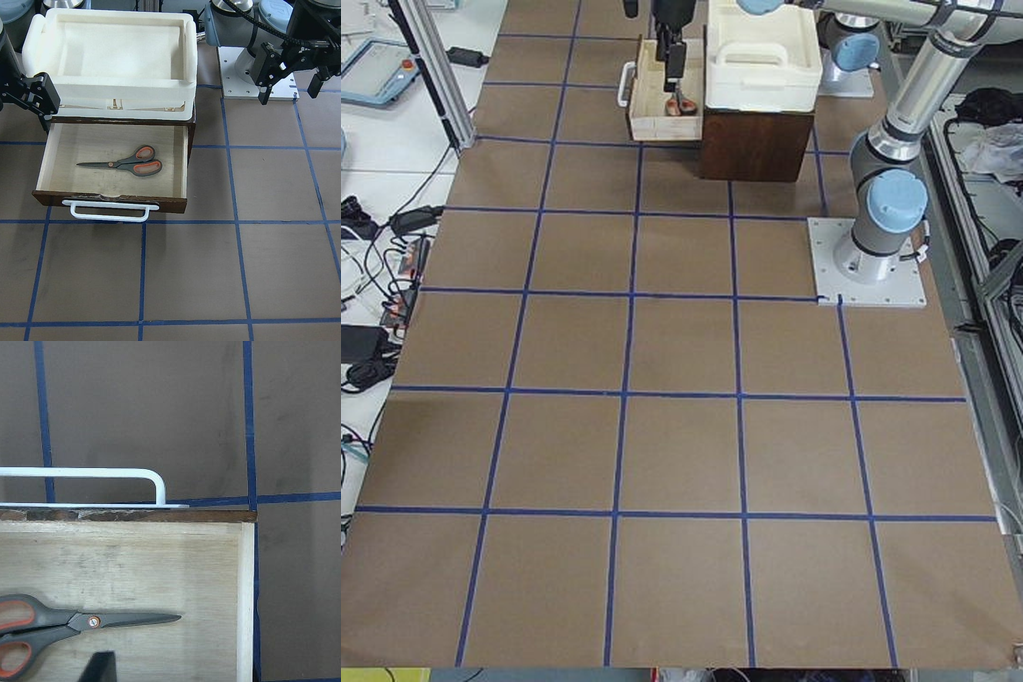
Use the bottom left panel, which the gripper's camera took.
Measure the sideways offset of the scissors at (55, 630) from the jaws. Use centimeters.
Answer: left: 15.3 centimeters
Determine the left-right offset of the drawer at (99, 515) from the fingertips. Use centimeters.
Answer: left: 9.6 centimeters
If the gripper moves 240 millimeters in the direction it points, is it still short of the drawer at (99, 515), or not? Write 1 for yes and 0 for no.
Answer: 0
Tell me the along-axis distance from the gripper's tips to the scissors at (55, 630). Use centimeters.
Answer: 21.2 centimeters
